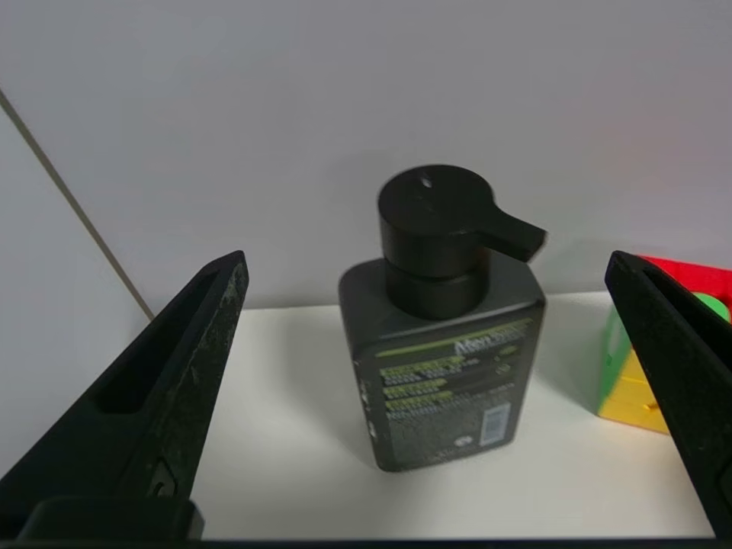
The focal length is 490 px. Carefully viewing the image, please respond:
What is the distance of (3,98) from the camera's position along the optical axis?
0.213 m

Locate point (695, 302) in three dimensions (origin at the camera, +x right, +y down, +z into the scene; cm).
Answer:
(6.5, 0.5, 9.4)

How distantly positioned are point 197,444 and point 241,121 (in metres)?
0.162

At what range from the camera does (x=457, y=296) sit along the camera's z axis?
0.453 feet

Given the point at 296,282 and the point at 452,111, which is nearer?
the point at 452,111

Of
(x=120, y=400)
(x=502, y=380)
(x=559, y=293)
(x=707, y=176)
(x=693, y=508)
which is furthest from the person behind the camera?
(x=559, y=293)

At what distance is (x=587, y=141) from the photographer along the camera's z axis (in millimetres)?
214

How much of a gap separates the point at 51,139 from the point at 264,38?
116mm

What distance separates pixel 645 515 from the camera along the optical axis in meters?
0.199

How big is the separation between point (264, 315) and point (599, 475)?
7.77 inches

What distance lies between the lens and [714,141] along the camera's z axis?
0.691 feet

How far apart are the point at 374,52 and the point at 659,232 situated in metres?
0.175

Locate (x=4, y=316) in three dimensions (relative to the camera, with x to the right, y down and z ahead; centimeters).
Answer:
(-15.5, 1.8, 21.6)

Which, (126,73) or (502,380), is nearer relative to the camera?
(502,380)

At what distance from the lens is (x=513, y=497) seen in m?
0.211

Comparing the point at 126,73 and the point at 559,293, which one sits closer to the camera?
the point at 126,73

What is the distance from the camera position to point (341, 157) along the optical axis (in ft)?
0.747

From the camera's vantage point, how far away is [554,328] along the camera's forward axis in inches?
10.61

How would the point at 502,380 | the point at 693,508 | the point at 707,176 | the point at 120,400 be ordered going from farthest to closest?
the point at 707,176 → the point at 693,508 → the point at 502,380 → the point at 120,400

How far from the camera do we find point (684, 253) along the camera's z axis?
26.1 cm

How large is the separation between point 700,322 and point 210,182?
213 millimetres

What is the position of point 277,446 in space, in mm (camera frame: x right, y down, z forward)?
(-43, 84, 241)

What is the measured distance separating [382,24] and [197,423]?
157 mm
